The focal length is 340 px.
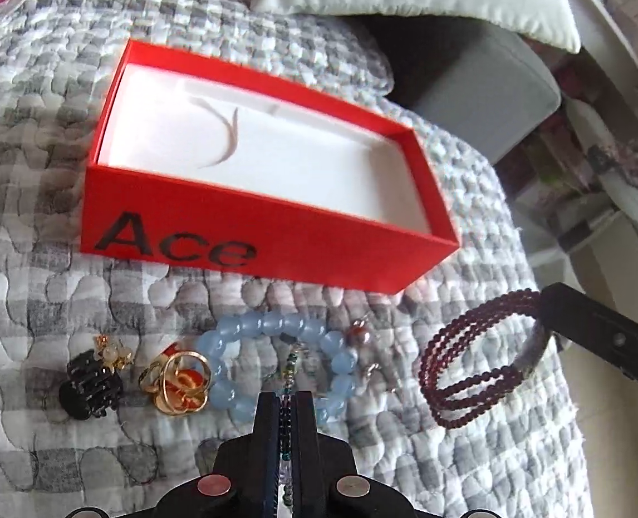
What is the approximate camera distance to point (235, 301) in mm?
192

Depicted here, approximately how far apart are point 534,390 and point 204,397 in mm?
256

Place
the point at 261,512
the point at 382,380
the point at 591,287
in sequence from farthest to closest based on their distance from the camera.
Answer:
1. the point at 591,287
2. the point at 382,380
3. the point at 261,512

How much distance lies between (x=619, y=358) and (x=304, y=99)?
203 mm

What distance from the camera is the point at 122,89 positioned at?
0.547 ft

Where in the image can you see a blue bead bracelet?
(274, 332)

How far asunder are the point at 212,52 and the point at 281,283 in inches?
8.21

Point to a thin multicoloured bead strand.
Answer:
(288,429)

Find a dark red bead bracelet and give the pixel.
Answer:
(474, 363)

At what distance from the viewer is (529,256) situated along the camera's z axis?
3.375 ft

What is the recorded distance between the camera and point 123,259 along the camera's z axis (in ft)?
0.566

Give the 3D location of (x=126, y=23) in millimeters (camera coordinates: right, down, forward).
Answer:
(-152, -198, 270)

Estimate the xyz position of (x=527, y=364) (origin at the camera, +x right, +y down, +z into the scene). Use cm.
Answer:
(8.3, 4.0, 14.3)

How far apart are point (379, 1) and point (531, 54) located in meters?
0.211

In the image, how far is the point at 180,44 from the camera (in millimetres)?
278

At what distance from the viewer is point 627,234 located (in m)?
1.285

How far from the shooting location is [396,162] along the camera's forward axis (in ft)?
0.824

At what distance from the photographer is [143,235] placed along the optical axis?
0.161 meters

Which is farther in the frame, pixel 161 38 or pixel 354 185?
pixel 161 38

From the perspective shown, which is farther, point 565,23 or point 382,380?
point 565,23
